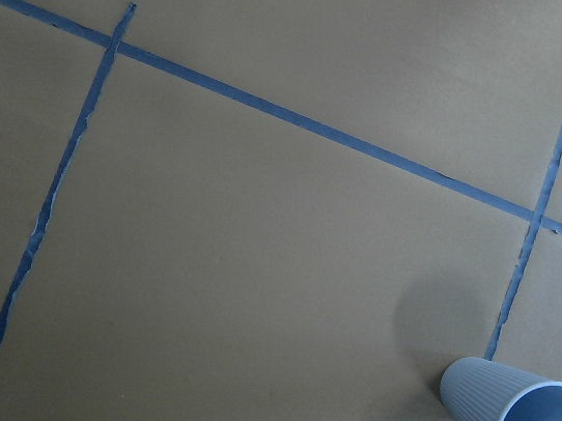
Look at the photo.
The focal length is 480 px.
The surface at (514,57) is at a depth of 17.4 inches.
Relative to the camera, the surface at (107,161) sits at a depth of 15.4 inches.
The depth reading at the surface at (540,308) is 17.4 inches.
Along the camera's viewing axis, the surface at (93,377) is 15.3 inches out.
